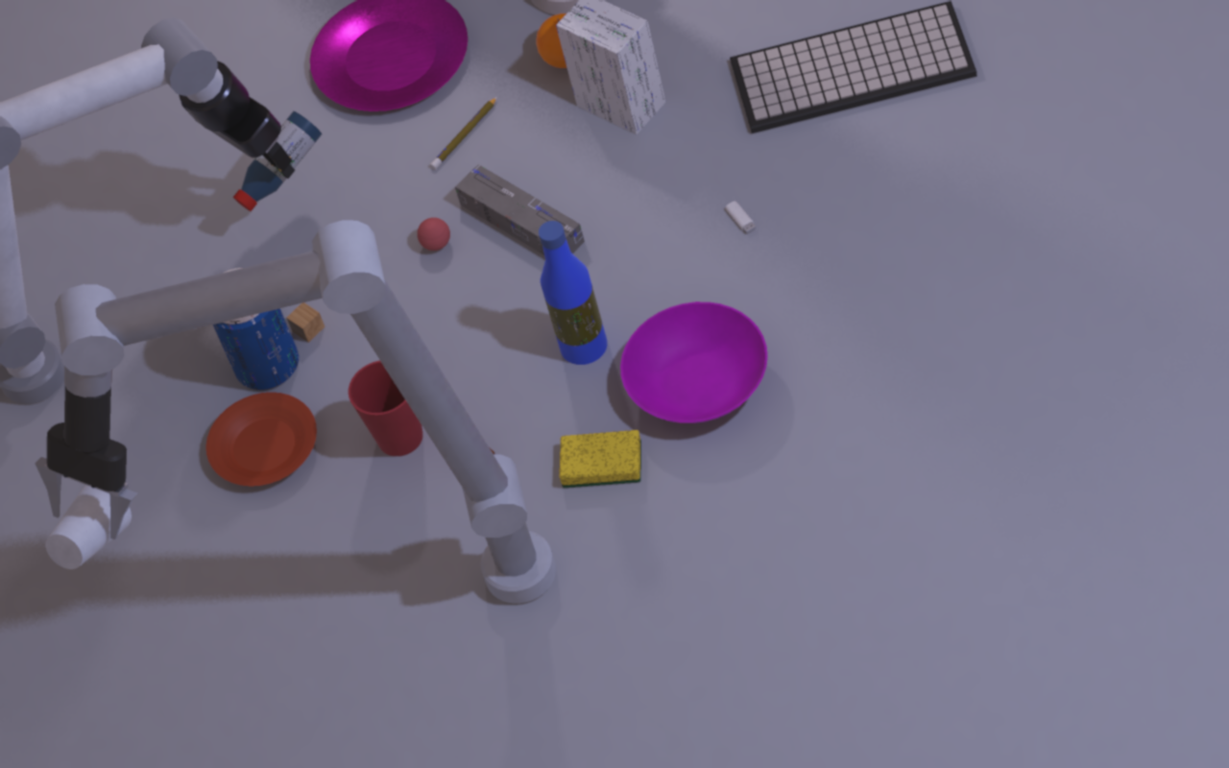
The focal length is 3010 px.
viewer distance to the cup at 385,410: 371 centimetres
viewer distance to the plate at 388,52: 409 centimetres
viewer distance to the block at 305,322: 380 centimetres
